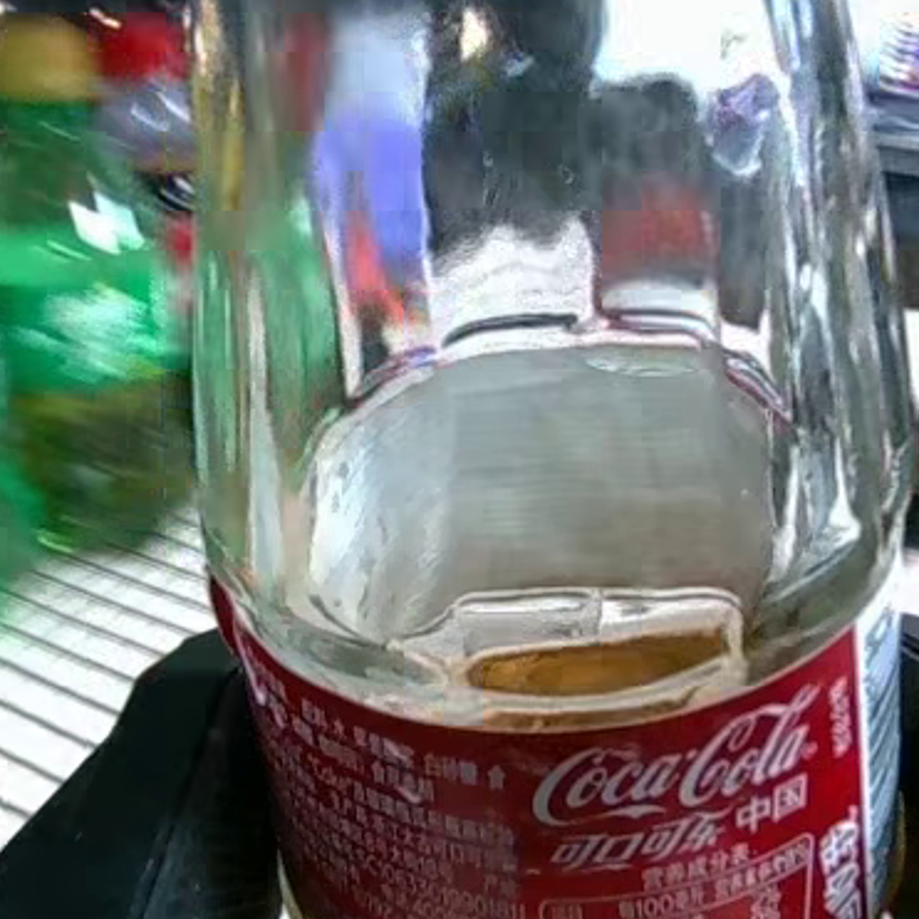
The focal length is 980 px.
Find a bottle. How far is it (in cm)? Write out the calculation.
Location: (68, 231)
Opposite edges: (11, 21), (139, 538)
Apparent span = √((139 − 11)² + (538 − 21)²) = 533 px
True span ≈ 15.5 cm
Depth = focal length × true span / apparent span = 980 × 15.5 / 533 = 28.5 cm
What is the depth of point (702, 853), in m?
0.06
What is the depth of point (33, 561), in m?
0.31
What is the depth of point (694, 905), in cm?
6.2
